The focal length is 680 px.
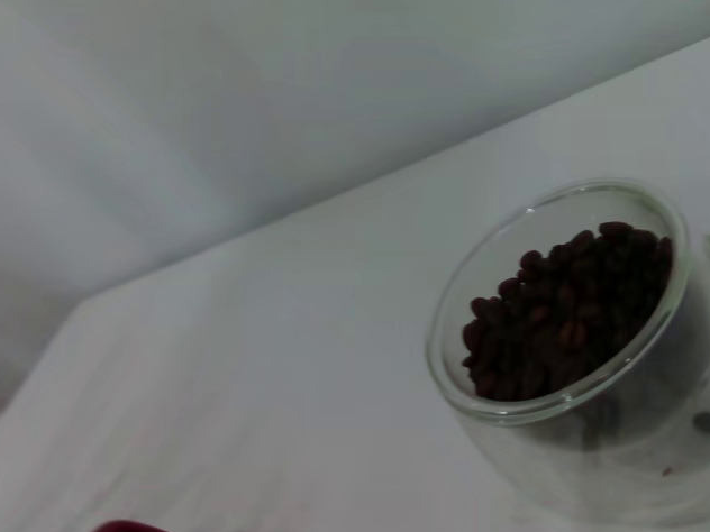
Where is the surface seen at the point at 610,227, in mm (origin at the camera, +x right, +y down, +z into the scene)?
(79, -12, 212)

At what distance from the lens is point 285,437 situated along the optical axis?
36.5cm

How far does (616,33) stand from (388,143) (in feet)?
0.553

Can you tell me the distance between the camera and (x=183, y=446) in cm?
43.6

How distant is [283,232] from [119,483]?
0.217m

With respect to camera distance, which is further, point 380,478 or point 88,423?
point 88,423

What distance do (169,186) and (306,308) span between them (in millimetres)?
234

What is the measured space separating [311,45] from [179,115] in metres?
0.142

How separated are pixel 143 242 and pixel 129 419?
225mm

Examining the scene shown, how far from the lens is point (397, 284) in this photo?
0.384 metres

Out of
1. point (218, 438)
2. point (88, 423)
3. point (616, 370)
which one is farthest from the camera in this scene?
point (88, 423)

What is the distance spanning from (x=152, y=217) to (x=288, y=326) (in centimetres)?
27.3

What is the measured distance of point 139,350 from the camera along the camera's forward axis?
23.65 inches

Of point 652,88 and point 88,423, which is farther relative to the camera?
point 88,423

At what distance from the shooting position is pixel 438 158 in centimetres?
44.9

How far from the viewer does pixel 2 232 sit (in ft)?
2.460

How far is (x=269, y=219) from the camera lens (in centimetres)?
60.3

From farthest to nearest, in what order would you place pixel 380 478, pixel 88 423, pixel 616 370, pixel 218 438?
pixel 88 423 > pixel 218 438 > pixel 380 478 > pixel 616 370

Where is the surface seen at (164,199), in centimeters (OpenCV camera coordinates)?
(-17.3, -6.1, 62.4)

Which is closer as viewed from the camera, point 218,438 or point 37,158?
point 218,438

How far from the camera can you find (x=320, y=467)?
0.329 meters

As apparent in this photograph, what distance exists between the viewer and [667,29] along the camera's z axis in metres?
0.368

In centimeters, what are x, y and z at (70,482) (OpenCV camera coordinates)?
(-21.6, 16.5, 52.4)
